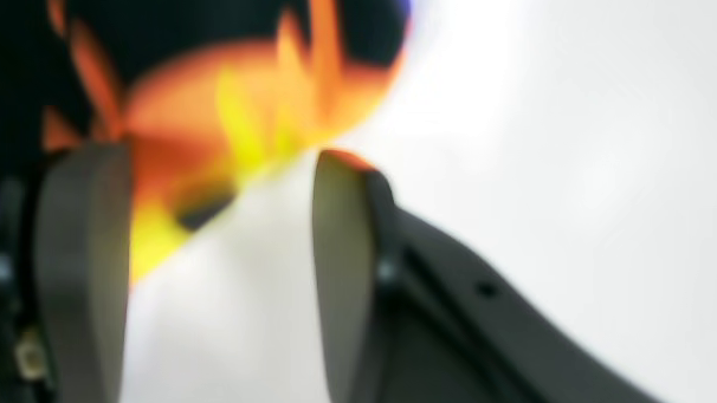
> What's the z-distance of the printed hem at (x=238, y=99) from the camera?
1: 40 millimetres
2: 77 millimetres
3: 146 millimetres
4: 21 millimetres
3
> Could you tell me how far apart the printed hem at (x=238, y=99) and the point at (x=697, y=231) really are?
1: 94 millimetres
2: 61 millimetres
1
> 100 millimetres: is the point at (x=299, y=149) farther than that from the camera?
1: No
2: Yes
2
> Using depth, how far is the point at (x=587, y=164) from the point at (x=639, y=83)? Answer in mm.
19 millimetres.
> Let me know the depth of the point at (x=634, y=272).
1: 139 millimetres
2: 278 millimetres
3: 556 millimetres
1
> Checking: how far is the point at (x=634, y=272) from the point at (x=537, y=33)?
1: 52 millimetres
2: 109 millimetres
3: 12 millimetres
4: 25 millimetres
1
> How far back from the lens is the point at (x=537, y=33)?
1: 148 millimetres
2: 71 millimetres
1
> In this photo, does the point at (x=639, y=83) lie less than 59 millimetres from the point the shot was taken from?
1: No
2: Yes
1
